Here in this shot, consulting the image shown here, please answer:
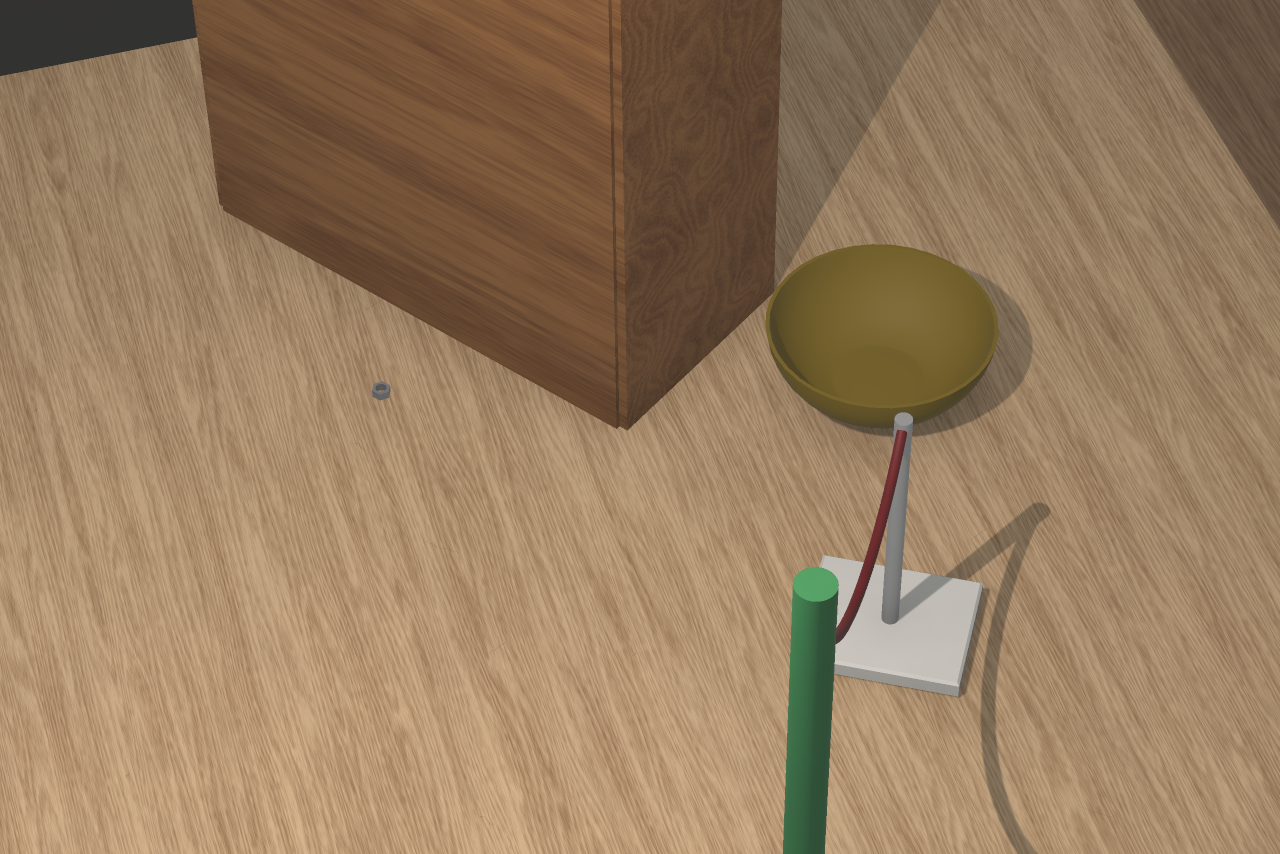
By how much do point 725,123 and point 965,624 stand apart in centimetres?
40.7

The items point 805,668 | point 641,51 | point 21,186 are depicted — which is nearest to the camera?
point 805,668

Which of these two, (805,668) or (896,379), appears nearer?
(805,668)

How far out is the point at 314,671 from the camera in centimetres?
243.1

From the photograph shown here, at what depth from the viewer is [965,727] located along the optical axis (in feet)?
7.85

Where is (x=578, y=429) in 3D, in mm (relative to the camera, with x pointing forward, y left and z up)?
(2594, 47, -2)

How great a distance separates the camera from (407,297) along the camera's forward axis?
2669mm

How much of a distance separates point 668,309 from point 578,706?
32.9 cm

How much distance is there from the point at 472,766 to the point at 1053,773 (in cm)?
40.5

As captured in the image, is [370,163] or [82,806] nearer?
[82,806]

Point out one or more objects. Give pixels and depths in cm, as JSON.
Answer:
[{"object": "bowl", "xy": [881, 333], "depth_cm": 265.3}]

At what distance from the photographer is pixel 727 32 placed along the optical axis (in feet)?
7.98

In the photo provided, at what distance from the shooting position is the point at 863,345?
2.65 m

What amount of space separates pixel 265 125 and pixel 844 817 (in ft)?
2.41

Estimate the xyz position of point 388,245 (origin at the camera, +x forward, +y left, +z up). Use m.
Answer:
(2.642, 0.196, 0.141)

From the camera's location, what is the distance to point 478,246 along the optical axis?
2.56 m

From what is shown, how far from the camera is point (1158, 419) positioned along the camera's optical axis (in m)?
2.60

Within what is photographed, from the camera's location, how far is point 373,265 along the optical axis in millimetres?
2673
